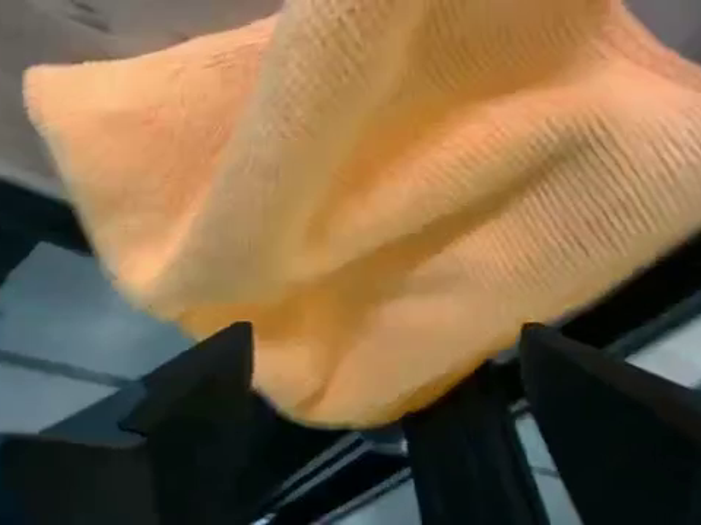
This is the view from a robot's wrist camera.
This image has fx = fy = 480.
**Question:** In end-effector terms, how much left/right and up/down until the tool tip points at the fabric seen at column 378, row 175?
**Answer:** 0.2 inches left, 1.4 inches up

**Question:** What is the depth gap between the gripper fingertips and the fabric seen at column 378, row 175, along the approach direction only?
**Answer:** around 0.7 inches

